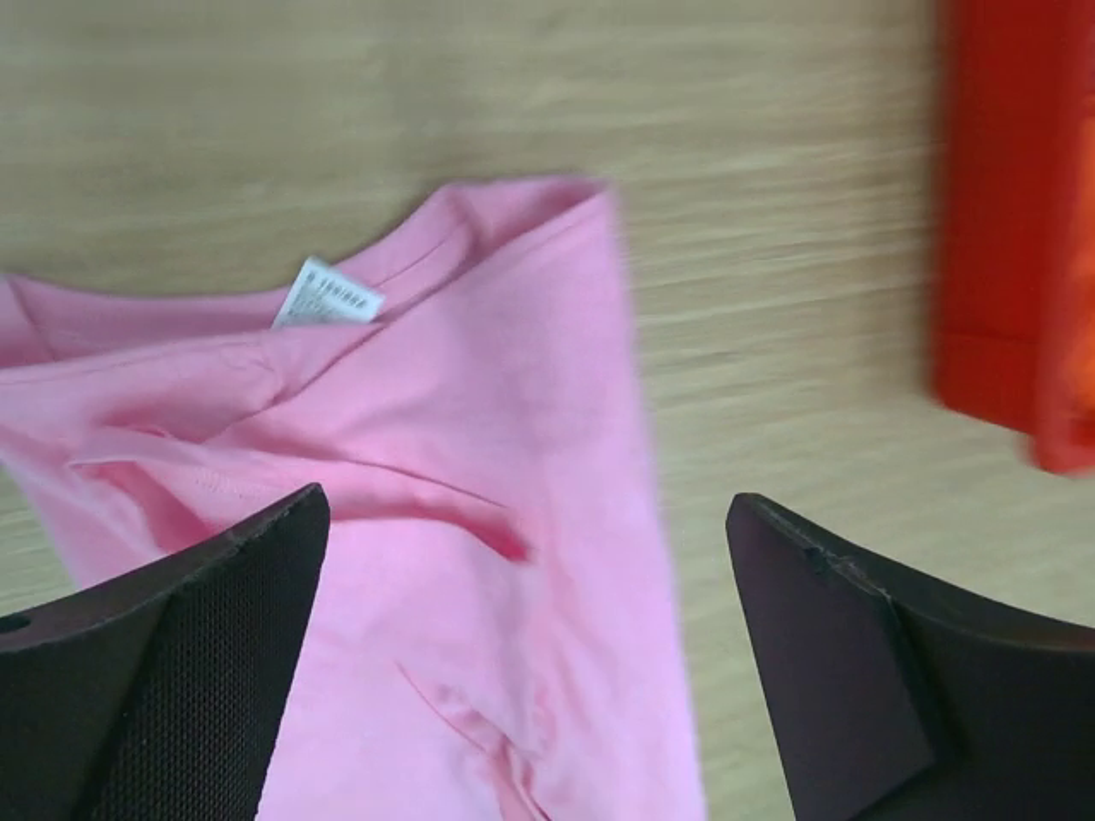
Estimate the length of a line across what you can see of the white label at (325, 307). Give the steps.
Real span: about 2.6 cm
Opposite edges: (289, 289), (358, 324)
Span in the image = sqrt((358 - 289)^2 + (324 - 289)^2) = 77 px
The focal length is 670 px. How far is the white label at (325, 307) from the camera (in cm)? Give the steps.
Distance from the camera = focal length * real span / span in the image = 670 * 2.6 / 77 = 22.6 cm
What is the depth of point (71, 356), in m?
0.221
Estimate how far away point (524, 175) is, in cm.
25.5
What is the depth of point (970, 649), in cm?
6.6
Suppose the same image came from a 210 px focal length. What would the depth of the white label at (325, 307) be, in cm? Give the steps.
Distance from the camera = focal length * real span / span in the image = 210 * 2.6 / 77 = 7.1 cm
